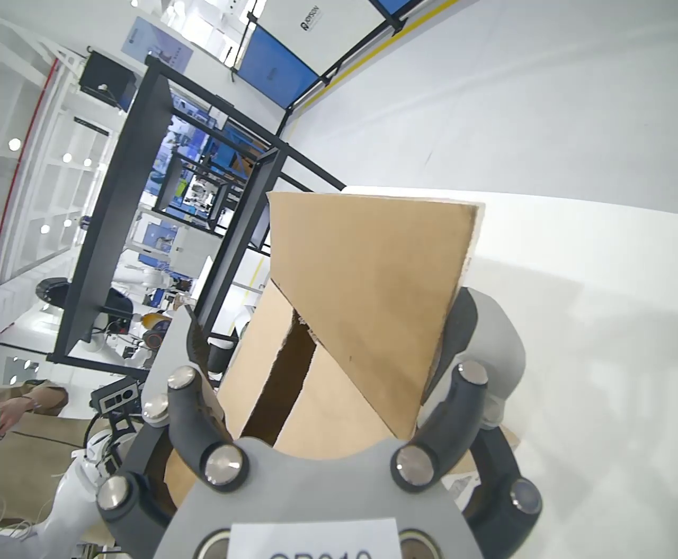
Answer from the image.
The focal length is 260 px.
Prompt: Distance of pixel (426, 316) from the lens? Roughly is fine.
Response: ~103 millimetres

Prompt: Okay, how far behind pixel (505, 530) does pixel (456, 288) sit? Roughly is fine.
Response: ~35 millimetres

Prompt: Estimate, in the real 3D scene, the distance from pixel (505, 530) to pixel (418, 232). Roughly is fine.
Response: ~89 millimetres

Prompt: Is pixel (433, 540) nearer the camera than pixel (525, 461) is?
Response: yes

